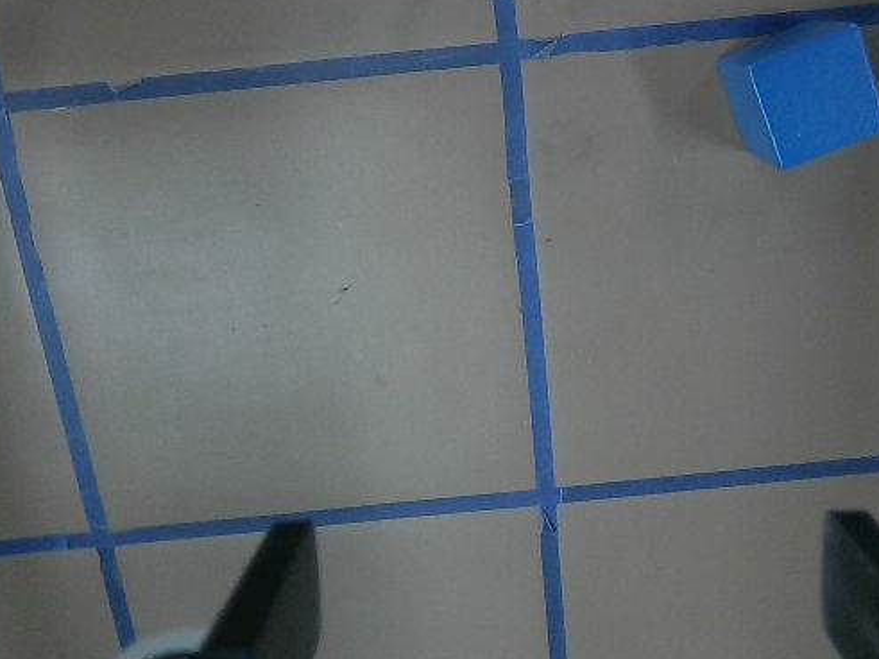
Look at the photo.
* **the blue block depth:** 14 inches.
